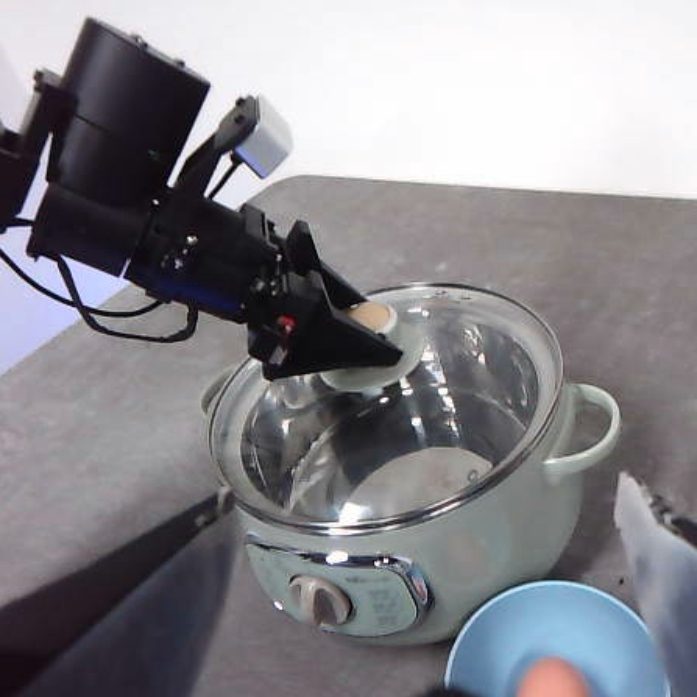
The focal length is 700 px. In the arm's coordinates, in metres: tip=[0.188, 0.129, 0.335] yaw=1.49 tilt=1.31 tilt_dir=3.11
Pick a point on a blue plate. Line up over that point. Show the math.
Blue plate: at (485, 661)
Going straight down, the gripper lands: below the image
Gap right in the image ~ -0.015 m
Gap up in the image ~ 0.139 m
Image right, in the arm's axes = (cos(yaw), sin(yaw)) = (cos(1.49), sin(1.49)) = (0.081, 0.997)
Image up, in the arm's axes = (-sin(yaw), cos(yaw)) = (-0.997, 0.081)
Move = gap right * image right + gap up * image up = -0.015 * (0.081, 0.997) + 0.139 * (-0.997, 0.081) = (-0.140, -0.004) m
New position = tip + move = (0.188, 0.129) + (-0.140, -0.004) = (0.048, 0.125) m
Distance to move = sqrt((-0.140)**2 + (-0.004)**2) = 0.140 m
Lined up before moving (within 0.02 m)? 0.140 >= 0.02, so no
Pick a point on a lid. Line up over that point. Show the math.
Lid: at (438, 389)
Going straight down, the gripper lands: below the image
Gap right in the image ~ -0.034 m
Gap up in the image ~ 0.330 m
Image right, in the arm's axes = (cos(yaw), sin(yaw)) = (cos(1.49), sin(1.49)) = (0.081, 0.997)
Image up, in the arm's axes = (-sin(yaw), cos(yaw)) = (-0.997, 0.081)
Move = gap right * image right + gap up * image up = -0.034 * (0.081, 0.997) + 0.330 * (-0.997, 0.081) = (-0.332, -0.007) m
New position = tip + move = (0.188, 0.129) + (-0.332, -0.007) = (-0.144, 0.122) m
Distance to move = sqrt((-0.332)**2 + (-0.007)**2) = 0.332 m
Lined up before moving (within 0.02 m)? 0.332 >= 0.02, so no
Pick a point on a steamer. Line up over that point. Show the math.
Steamer: at (501, 530)
Going straight down, the gripper lands: below the image
Gap right in the image ~ 0.004 m
Gap up in the image ~ 0.178 m
Image right, in the arm's axes = (cos(yaw), sin(yaw)) = (cos(1.49), sin(1.49)) = (0.081, 0.997)
Image up, in the arm's axes = (-sin(yaw), cos(yaw)) = (-0.997, 0.081)
Move = gap right * image right + gap up * image up = 0.004 * (0.081, 0.997) + 0.178 * (-0.997, 0.081) = (-0.177, 0.018) m
New position = tip + move = (0.188, 0.129) + (-0.177, 0.018) = (0.011, 0.147) m
Distance to move = sqrt((-0.177)**2 + 0.018**2) = 0.178 m
Lined up before moving (within 0.02 m)? 0.178 >= 0.02, so no
